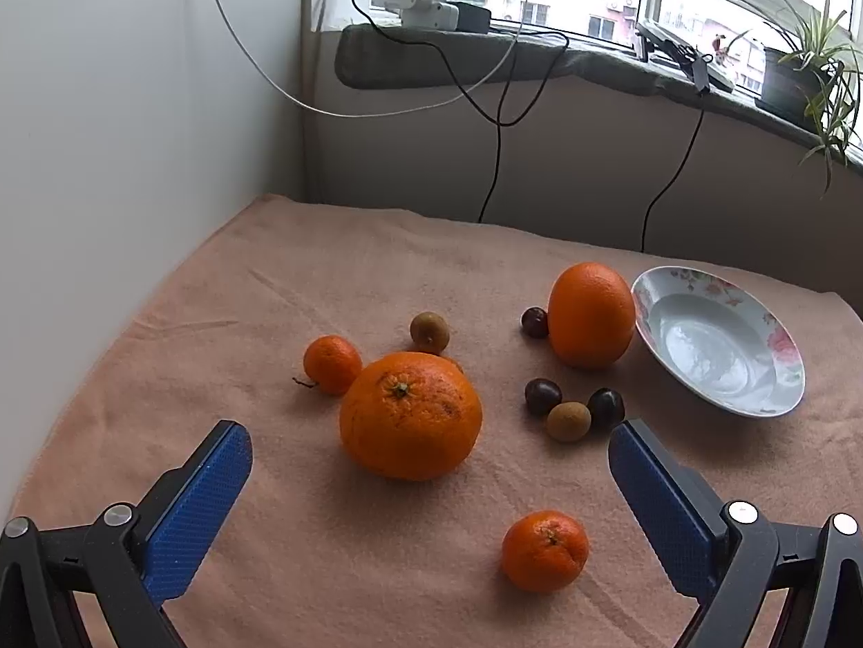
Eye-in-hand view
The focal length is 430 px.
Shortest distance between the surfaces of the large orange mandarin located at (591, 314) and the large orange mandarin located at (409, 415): 9.0 cm
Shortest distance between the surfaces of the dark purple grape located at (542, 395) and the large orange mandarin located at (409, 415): 5.1 cm
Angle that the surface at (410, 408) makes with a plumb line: 76°
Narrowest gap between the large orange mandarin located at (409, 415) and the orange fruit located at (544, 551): 4.3 cm
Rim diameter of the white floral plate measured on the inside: 16.0 cm
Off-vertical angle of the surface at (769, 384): 58°
